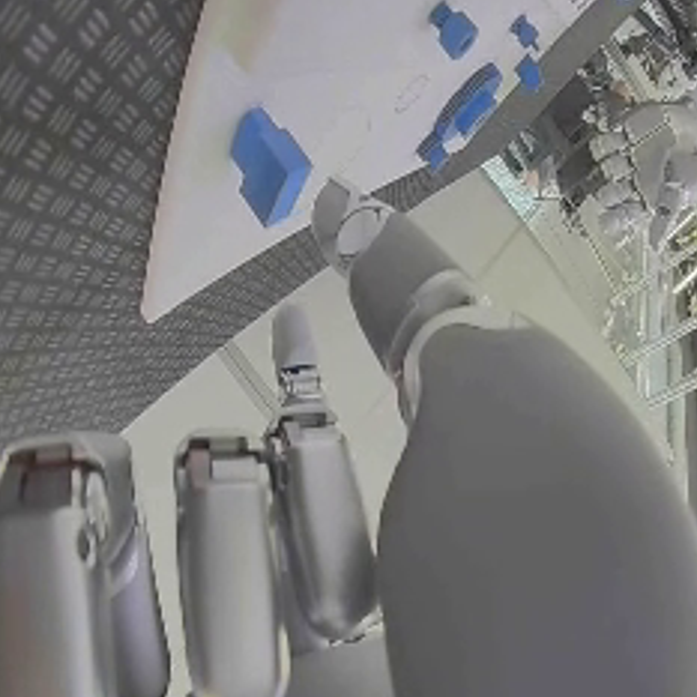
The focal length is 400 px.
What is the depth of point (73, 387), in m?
0.150
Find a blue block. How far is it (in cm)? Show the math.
Location: (270, 160)
Opposite edges: (239, 192), (292, 139)
Size in pixels = sqrt((292 - 239)^2 + (192 - 139)^2) = 75 px
Real size ≈ 2.2 cm
Depth = focal length * real size / size in pixels = 400 * 2.2 / 75 = 11.7 cm
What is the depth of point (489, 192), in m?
1.349
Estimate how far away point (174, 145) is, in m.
0.101
